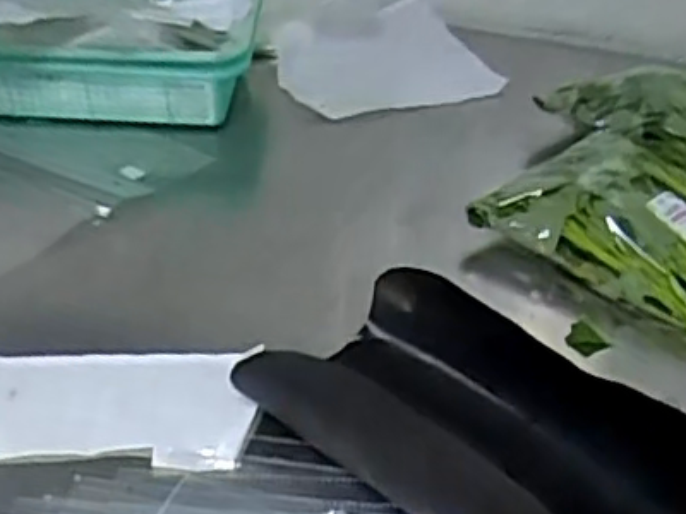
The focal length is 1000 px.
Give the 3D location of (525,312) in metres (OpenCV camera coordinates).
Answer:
(0.201, 0.062, 1.091)

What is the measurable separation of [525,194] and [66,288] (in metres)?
0.525

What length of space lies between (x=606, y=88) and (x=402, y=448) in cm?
85.8

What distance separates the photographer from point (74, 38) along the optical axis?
1.342 m

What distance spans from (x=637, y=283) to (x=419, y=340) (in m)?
0.282

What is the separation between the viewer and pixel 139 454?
2.680 feet

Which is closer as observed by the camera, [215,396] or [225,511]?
[225,511]

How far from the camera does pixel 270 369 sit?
2.599 ft

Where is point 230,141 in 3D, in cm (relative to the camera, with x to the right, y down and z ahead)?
(-15.3, -16.0, 140.9)

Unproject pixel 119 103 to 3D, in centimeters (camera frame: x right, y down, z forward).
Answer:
(-30.2, -20.9, 140.2)

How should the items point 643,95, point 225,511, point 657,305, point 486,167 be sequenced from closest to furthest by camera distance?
1. point 225,511
2. point 657,305
3. point 643,95
4. point 486,167

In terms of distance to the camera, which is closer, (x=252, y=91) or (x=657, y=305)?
(x=657, y=305)

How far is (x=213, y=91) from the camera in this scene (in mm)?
1417

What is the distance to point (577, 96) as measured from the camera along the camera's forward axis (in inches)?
56.41

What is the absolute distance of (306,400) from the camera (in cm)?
76.0

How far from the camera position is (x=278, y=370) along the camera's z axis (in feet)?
2.579

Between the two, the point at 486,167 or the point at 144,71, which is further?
the point at 486,167

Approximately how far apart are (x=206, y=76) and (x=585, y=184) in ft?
1.888

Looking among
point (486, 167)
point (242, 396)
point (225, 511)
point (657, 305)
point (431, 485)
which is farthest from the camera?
point (486, 167)

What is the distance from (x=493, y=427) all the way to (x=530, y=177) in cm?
41.9

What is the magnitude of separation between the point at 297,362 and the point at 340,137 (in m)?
0.750

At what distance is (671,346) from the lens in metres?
0.981

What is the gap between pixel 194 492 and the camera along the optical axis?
2.572 feet
